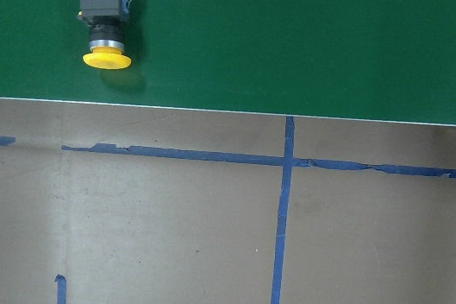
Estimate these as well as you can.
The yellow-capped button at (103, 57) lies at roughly 339 millimetres from the camera.
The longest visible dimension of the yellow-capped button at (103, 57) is 37 millimetres.
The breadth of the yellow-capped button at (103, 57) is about 19 millimetres.
